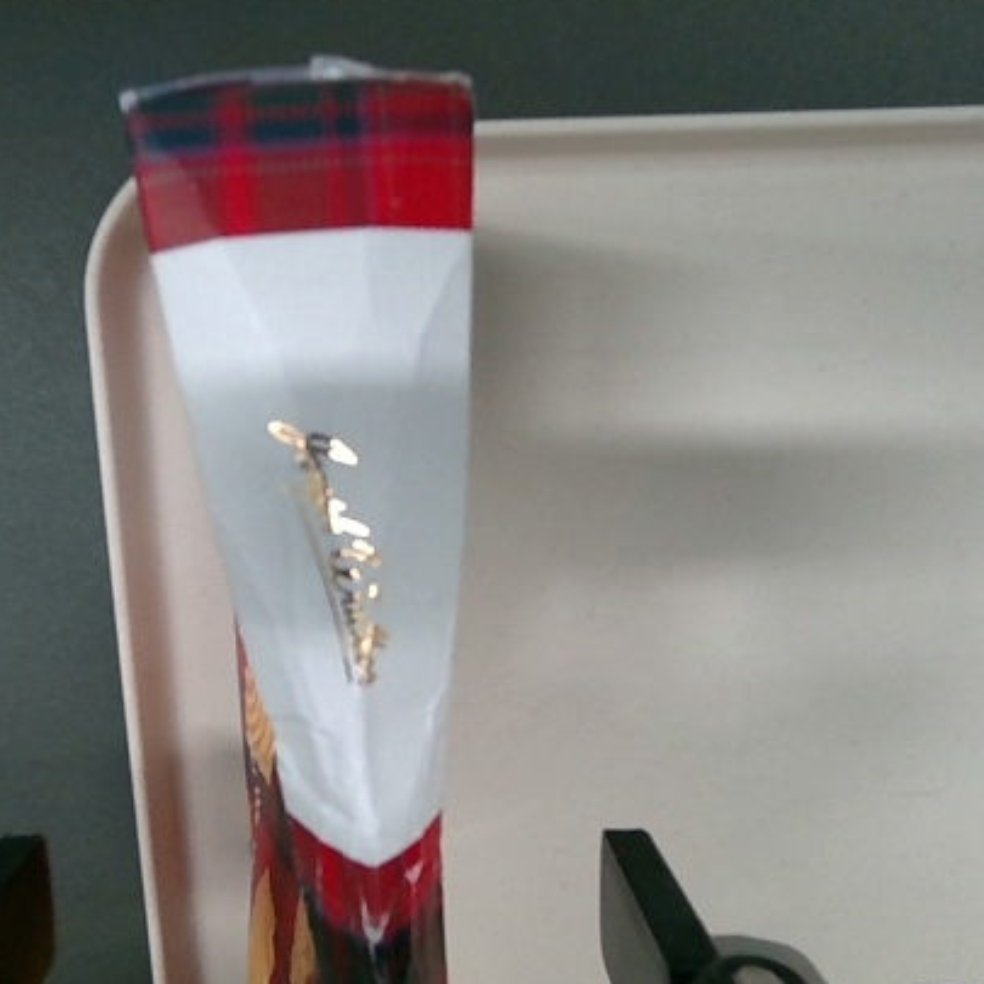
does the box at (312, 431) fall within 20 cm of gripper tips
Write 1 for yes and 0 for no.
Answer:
1
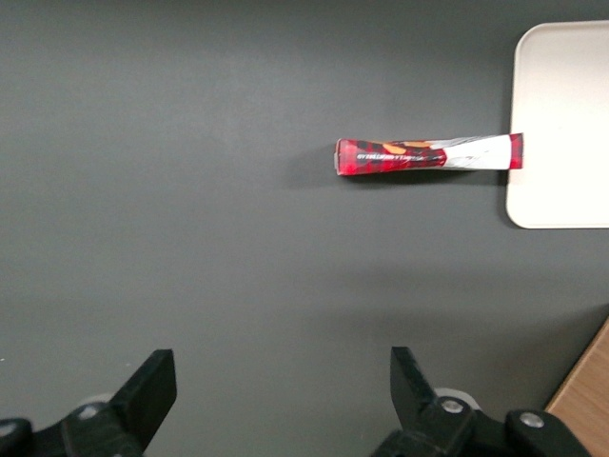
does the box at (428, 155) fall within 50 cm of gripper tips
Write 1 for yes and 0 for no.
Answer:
1
